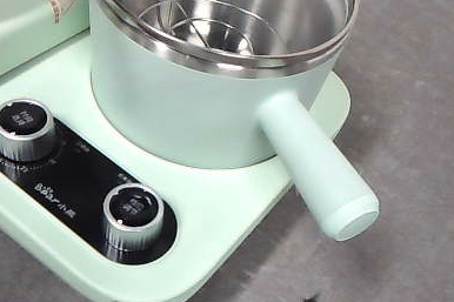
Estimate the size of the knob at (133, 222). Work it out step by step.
Actual size ≈ 3.7 cm
Edges: (133, 183), (133, 250)
Size in pixels = 250 - 183 = 67 px
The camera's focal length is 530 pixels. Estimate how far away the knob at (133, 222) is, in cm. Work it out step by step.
Distance from the camera = focal length × actual size / size in pixels = 530 × 3.7 / 67 = 29.3 cm
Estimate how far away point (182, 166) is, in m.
0.334
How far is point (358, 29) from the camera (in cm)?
55.2
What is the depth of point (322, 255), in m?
0.381
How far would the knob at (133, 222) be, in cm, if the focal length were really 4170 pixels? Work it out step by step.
Distance from the camera = focal length × actual size / size in pixels = 4170 × 3.7 / 67 = 230.3 cm
